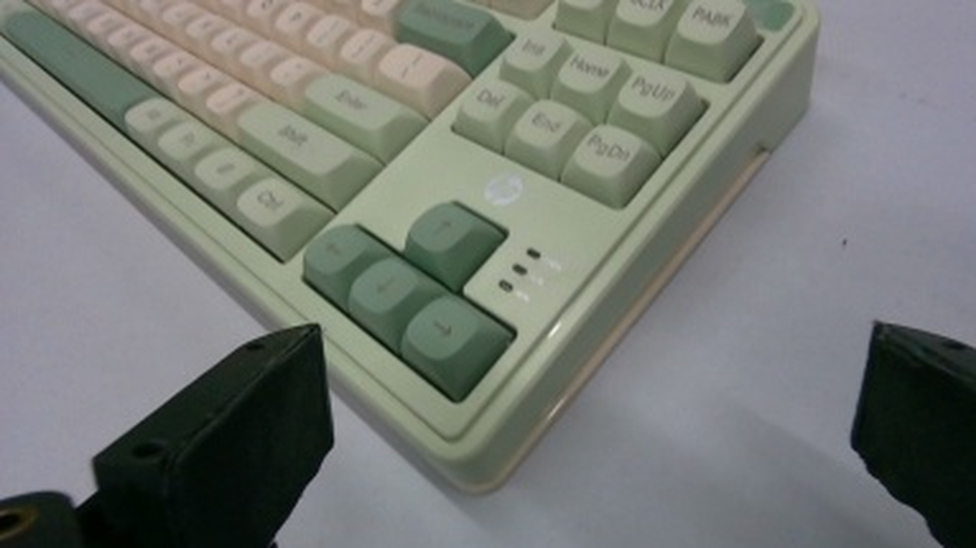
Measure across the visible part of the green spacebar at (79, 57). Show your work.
Actual size ≈ 1.7 cm
Opposite edges: (62, 80), (89, 46)
Apparent size = sqrt((89 - 62)^2 + (80 - 46)^2) = 43 px
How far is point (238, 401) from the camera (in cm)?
6.7
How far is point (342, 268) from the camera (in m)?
0.13
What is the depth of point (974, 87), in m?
0.17
